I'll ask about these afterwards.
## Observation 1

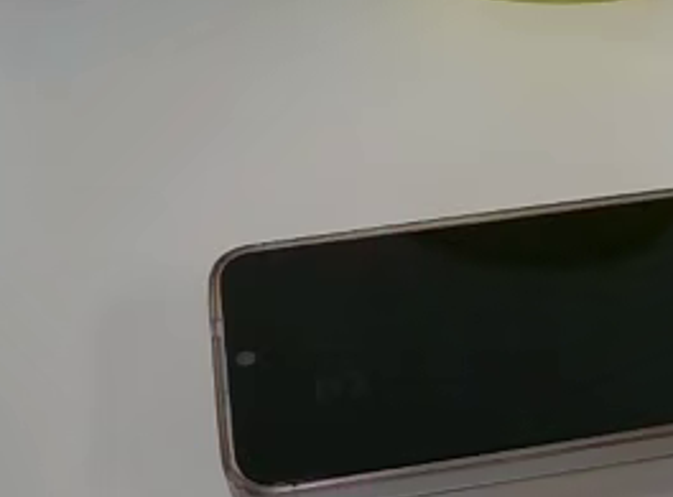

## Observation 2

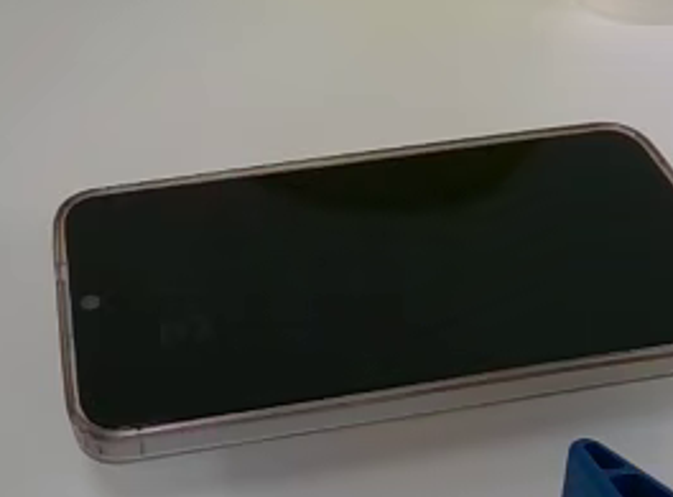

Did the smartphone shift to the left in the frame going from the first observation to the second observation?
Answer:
Yes
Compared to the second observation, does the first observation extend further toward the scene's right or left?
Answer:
Left
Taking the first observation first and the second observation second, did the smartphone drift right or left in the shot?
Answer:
Left
